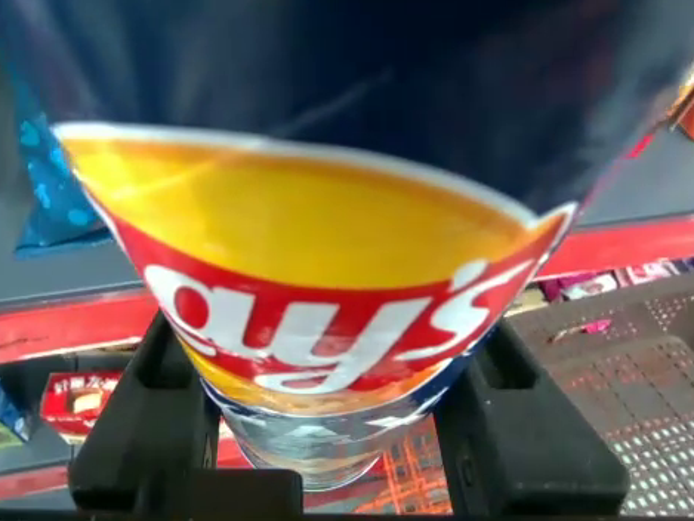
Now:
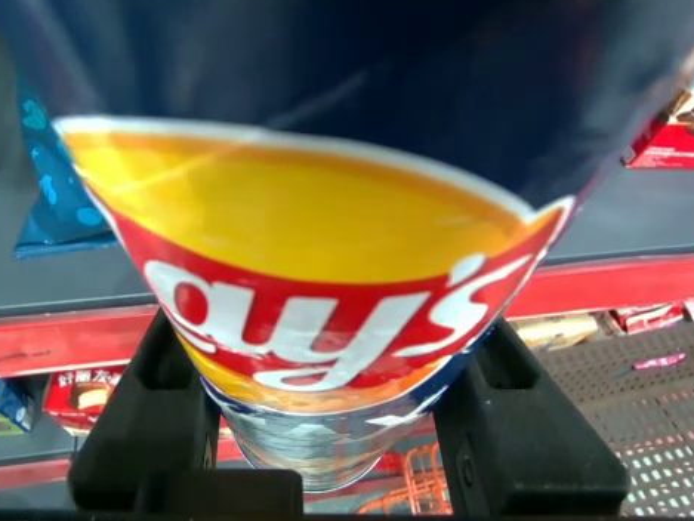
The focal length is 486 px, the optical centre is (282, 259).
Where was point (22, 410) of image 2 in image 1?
[21, 421]
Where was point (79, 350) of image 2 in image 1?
[73, 334]
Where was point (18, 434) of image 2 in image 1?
[17, 445]
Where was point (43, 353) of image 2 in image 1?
[42, 338]
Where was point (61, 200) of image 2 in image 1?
[54, 204]
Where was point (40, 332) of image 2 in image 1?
[39, 319]
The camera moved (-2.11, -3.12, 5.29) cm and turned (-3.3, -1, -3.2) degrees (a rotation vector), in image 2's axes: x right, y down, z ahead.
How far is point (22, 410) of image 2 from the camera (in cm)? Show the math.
Same point in image 1: (21, 421)
Lens distortion: small
Without the rotation = (21, 421) rotated by (3.3, 1, 3.2) degrees = (28, 375)
Parallax in y = 375 - 410 = -35 px
Pixels from centre = 375 - 259 = 116 px
Depth = (focal length * move down - pixels from centre * move ahead) / parallax = (486 * (-3.12) - 116 * 5.29) / (-35) = (-1516.32 - 613.64) / (-35) = -2129.96 / (-35) = 60.9 cm
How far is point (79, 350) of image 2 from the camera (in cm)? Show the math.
Same point in image 1: (73, 334)
Lens distortion: small
Without the rotation = (73, 334) rotated by (3.3, 1, 3.2) degrees = (81, 294)
Parallax in y = 294 - 350 = -56 px
Pixels from centre = 294 - 259 = 35 px
Depth = (focal length * move down - pixels from centre * move ahead) / parallax = (486 * (-3.12) - 35 * 5.29) / (-56) = (-1516.32 - 185.15) / (-56) = -1701.47 / (-56) = 30.4 cm
